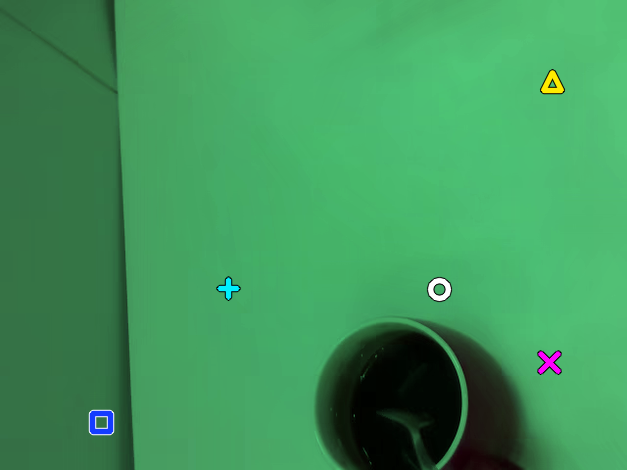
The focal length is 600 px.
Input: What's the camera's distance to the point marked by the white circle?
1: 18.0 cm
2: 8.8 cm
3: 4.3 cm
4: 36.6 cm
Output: 4
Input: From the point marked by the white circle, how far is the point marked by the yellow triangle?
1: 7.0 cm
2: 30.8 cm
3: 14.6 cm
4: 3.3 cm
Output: 3
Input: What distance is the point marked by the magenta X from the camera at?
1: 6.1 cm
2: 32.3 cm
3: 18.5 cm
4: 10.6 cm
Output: 2
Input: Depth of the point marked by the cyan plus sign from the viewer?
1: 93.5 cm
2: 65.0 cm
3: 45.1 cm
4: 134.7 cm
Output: 3
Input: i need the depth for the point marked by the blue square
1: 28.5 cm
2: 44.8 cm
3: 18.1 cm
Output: 2
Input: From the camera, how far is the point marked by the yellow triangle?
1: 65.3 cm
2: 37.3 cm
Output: 2
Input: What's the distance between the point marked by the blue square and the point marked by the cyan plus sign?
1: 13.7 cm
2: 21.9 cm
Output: 1
